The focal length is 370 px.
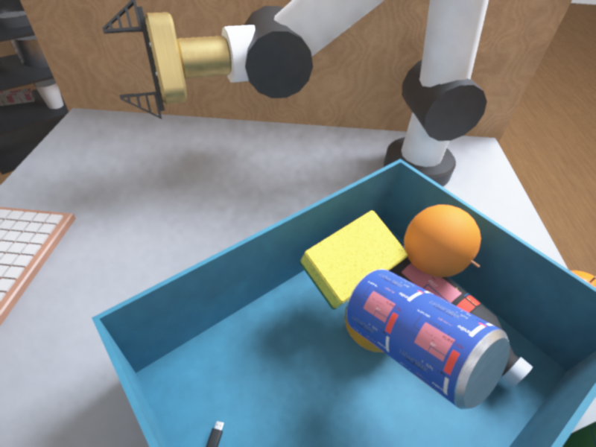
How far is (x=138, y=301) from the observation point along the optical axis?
1.107 ft

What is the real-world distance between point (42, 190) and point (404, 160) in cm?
59.9

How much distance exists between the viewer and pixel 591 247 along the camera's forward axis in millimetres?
1522

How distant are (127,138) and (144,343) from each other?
0.46 metres

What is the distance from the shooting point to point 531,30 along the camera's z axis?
2.037 ft

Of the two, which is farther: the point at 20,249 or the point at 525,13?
the point at 525,13

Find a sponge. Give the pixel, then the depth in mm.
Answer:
(351, 258), 394 mm

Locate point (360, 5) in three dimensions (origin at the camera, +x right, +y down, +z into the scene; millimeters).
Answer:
(78, -269, 459)

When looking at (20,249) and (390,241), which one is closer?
(390,241)

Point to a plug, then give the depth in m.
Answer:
[215,435], 0.361 m

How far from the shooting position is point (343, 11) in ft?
1.52

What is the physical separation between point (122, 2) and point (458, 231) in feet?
2.11

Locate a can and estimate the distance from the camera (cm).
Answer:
[429, 337], 27.9 cm

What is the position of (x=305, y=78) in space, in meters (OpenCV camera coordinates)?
(0.010, -0.203, 0.521)

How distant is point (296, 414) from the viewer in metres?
0.38

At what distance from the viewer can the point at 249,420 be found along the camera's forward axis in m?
0.38

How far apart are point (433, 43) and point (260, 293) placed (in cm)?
40.5

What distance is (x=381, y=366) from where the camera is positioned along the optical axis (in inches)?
16.61

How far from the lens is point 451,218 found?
0.39 meters

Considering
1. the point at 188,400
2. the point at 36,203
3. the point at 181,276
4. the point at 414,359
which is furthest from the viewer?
the point at 36,203
